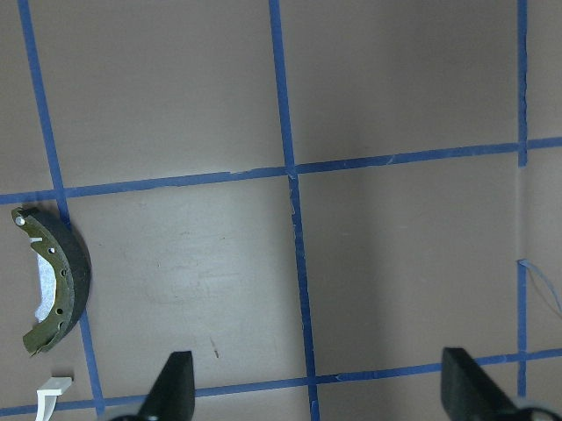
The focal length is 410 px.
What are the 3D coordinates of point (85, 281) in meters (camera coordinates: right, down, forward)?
(-0.209, 0.073, 0.430)

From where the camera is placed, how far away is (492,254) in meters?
0.44

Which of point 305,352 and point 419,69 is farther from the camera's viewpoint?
point 305,352

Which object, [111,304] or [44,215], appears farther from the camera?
[111,304]

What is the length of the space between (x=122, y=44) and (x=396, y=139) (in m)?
0.29

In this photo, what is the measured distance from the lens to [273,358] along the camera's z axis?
0.46 meters

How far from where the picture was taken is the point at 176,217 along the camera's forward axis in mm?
430

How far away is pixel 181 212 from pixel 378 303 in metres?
0.24

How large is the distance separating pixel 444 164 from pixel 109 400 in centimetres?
45.4

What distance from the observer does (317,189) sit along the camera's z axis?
0.43m

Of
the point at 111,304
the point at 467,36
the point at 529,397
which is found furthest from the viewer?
the point at 529,397

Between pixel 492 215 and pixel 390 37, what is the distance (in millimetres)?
215

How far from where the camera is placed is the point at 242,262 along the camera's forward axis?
17.29 inches

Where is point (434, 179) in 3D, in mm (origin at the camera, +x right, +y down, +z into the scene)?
(159, -35, 428)

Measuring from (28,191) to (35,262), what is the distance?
7.6cm

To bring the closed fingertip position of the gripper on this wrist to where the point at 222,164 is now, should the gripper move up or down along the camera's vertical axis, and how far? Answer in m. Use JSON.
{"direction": "up", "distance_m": 0.107}

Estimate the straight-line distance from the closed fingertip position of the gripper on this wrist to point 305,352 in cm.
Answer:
31.4

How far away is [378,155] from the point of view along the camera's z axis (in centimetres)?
42.3

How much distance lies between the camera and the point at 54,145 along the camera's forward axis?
0.41 meters

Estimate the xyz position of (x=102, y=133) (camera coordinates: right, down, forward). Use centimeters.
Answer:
(-18.4, -8.0, 41.4)

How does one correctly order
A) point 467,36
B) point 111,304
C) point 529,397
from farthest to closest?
point 529,397
point 111,304
point 467,36

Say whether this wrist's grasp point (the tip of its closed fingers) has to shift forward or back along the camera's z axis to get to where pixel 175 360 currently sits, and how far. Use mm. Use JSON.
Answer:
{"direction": "back", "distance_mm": 24}

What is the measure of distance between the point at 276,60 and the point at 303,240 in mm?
186

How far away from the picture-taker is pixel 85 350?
45.2 cm

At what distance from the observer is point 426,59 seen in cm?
40.8

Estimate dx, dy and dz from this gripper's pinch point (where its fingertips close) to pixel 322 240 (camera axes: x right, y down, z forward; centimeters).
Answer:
(3.0, -2.7, 27.7)
